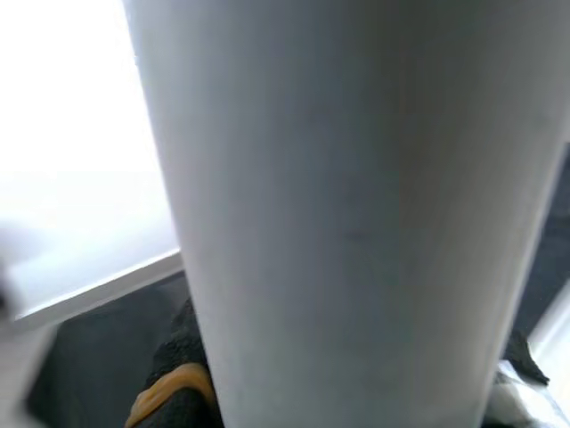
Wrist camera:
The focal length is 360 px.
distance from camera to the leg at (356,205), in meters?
0.046
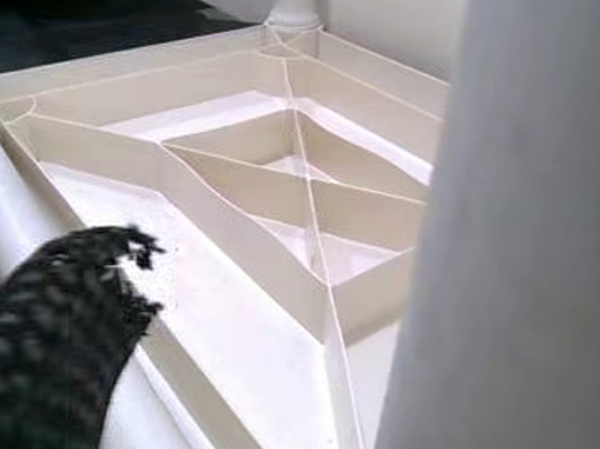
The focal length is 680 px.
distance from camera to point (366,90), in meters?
0.469
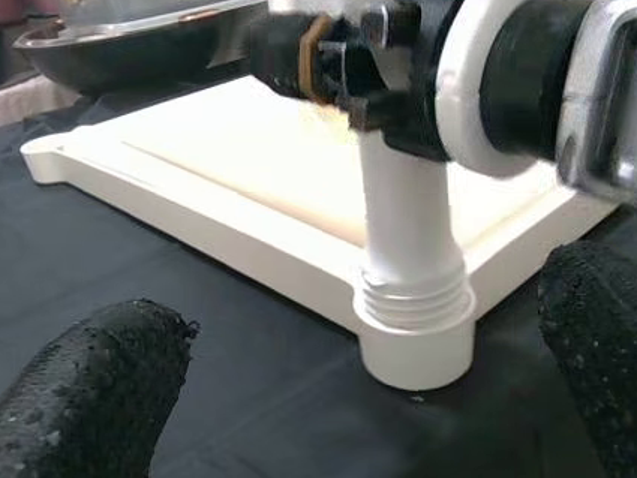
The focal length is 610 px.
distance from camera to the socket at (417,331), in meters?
0.246
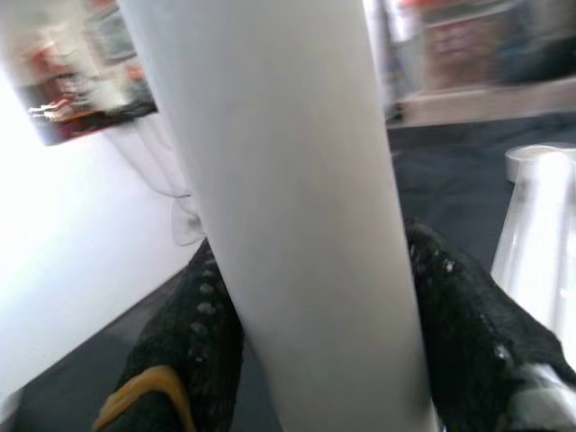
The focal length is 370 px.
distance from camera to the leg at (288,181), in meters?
0.056
